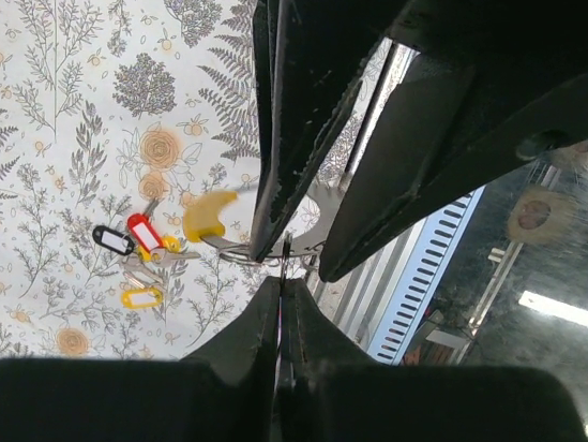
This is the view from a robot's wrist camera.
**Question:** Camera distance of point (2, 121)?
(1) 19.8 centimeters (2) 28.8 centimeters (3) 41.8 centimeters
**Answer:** (3) 41.8 centimeters

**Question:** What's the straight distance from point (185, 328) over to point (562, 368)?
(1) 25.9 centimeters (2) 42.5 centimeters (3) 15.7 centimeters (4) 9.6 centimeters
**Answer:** (2) 42.5 centimeters

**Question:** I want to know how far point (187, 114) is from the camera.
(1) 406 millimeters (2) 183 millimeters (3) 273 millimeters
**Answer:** (1) 406 millimeters

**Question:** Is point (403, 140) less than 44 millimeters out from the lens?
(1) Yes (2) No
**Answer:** (2) No

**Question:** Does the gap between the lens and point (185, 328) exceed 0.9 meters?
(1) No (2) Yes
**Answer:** (1) No

